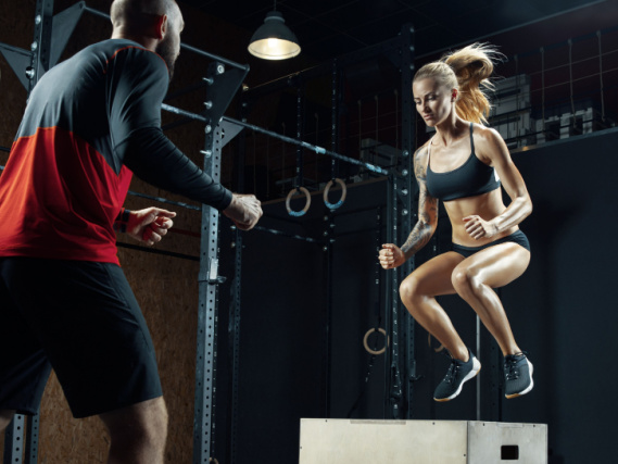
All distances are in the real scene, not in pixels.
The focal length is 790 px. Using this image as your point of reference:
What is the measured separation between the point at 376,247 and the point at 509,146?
56.3 inches

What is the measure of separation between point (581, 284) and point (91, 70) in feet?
13.9

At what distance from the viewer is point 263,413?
688cm

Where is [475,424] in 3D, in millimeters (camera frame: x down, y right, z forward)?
(746, 645, 3070)

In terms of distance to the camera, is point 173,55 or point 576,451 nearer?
point 173,55

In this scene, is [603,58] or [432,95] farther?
[603,58]

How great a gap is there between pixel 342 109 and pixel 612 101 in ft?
10.1

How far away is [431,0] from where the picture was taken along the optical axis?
25.9ft

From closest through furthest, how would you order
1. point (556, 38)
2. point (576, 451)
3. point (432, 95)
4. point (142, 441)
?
1. point (142, 441)
2. point (432, 95)
3. point (576, 451)
4. point (556, 38)

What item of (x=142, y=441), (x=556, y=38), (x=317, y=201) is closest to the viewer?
(x=142, y=441)

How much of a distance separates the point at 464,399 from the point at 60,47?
11.9ft

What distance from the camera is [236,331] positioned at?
574cm

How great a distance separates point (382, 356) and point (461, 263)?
2.28 metres

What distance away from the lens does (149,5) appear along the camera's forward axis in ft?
5.86

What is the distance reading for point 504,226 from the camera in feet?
12.7

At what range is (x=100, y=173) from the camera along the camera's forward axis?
5.20ft

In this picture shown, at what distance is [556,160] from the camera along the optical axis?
5384 mm

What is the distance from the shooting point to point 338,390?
6.39 metres

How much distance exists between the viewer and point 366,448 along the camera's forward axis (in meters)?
3.41

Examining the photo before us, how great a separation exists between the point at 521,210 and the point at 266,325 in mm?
3575

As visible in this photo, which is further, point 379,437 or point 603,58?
point 603,58

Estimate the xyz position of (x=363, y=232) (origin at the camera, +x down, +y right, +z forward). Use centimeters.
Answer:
(0, 45, 653)

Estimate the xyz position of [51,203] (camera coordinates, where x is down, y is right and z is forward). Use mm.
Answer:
(-55, -499, 1515)
